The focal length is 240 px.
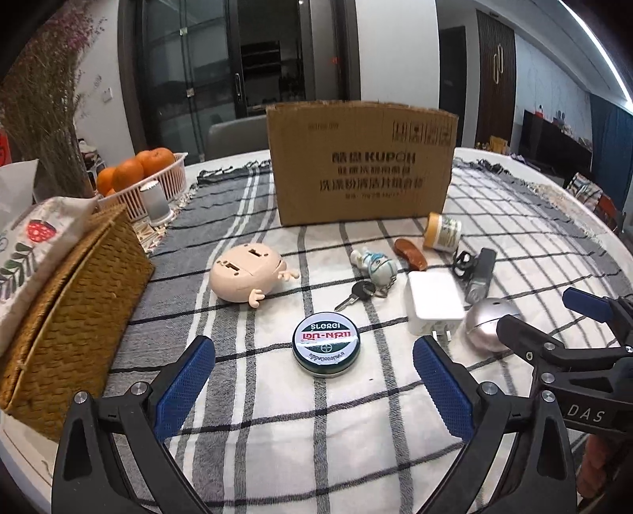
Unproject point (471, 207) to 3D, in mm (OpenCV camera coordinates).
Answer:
(270, -105, 344)

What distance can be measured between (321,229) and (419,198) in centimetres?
13.8

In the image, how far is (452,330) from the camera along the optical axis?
172 millimetres

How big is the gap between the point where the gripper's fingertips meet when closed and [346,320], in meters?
0.052

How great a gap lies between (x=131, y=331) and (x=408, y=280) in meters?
0.276

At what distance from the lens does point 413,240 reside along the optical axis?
0.278 metres

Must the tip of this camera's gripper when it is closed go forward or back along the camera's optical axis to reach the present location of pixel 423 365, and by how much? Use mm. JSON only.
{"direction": "back", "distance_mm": 32}

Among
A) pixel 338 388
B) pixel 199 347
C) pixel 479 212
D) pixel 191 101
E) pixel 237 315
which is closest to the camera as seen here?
pixel 199 347

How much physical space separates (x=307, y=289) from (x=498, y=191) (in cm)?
48.8

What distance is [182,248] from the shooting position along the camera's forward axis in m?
0.297

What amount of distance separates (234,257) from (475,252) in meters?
0.277

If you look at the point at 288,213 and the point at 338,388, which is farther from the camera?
the point at 288,213

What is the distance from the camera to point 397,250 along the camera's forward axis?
25.7 centimetres

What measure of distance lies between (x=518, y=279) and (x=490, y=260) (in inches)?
2.72

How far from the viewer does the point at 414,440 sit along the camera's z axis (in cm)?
11.8

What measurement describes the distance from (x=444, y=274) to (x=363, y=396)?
0.420 ft

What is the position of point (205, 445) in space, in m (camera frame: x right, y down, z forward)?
(-0.073, 0.119, 0.120)

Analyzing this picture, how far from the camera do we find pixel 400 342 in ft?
0.581

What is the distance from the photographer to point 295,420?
137mm

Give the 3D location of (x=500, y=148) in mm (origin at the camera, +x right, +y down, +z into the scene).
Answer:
(2080, -1340, 1865)

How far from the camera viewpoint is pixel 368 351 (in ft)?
0.573

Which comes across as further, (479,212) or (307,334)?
(479,212)

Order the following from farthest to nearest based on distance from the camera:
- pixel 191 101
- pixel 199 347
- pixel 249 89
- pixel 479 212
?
1. pixel 249 89
2. pixel 191 101
3. pixel 479 212
4. pixel 199 347

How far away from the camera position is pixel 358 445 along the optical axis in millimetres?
121

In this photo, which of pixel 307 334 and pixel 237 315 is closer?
pixel 307 334

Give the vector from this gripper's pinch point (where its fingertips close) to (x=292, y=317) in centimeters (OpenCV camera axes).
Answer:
(-1.8, 0.7, 7.4)

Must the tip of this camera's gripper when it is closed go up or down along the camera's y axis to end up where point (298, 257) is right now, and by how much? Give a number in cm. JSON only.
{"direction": "up", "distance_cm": 4.7}
